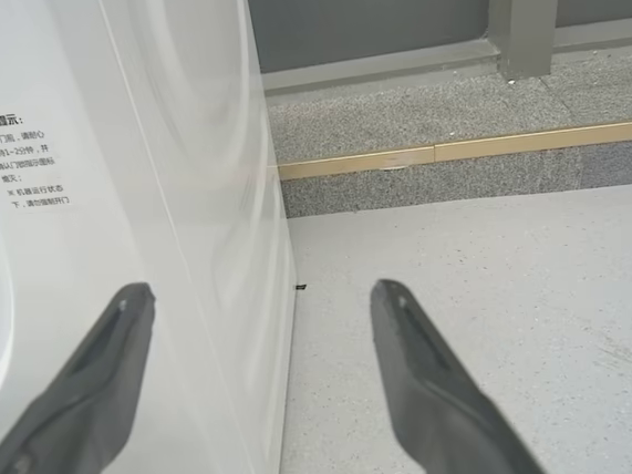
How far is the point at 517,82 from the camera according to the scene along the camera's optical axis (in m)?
1.076

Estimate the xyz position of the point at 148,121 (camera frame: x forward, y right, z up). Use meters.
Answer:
(0.285, -0.090, 0.062)

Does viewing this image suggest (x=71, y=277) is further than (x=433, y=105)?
No

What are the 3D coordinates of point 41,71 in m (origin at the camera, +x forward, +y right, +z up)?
(0.212, -0.113, 0.068)

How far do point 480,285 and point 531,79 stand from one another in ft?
1.603

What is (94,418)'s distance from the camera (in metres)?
0.076

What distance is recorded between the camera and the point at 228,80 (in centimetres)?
47.3

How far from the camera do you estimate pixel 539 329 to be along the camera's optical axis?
72.9cm

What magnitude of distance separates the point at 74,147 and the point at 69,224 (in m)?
0.042

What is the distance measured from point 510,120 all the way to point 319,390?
574 mm

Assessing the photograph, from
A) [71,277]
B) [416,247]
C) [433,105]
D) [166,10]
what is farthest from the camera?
[433,105]

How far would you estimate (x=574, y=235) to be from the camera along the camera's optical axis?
2.873 ft

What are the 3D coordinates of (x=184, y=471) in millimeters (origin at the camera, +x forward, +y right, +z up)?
(373, -91, -161)

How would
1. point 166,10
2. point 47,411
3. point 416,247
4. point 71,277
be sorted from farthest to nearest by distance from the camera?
point 416,247, point 166,10, point 71,277, point 47,411

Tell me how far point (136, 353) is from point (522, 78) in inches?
44.83

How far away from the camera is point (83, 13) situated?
0.223 metres

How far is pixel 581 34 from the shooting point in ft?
3.691

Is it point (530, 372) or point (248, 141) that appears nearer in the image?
point (248, 141)

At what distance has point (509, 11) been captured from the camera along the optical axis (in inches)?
40.68

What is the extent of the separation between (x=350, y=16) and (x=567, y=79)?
42.9 cm

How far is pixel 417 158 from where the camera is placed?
3.074ft

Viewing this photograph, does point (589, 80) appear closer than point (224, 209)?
No

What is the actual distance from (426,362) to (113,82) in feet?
0.709
